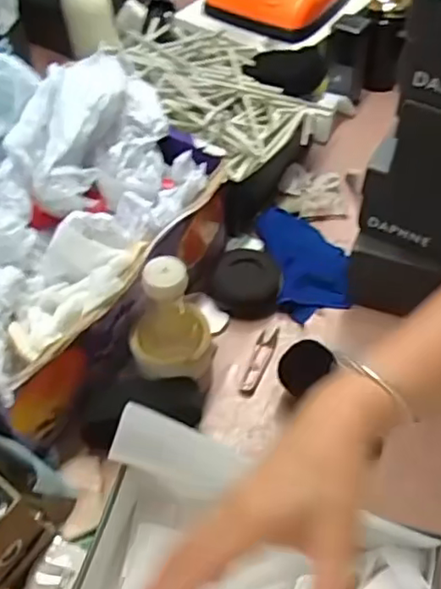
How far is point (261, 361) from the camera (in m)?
0.734
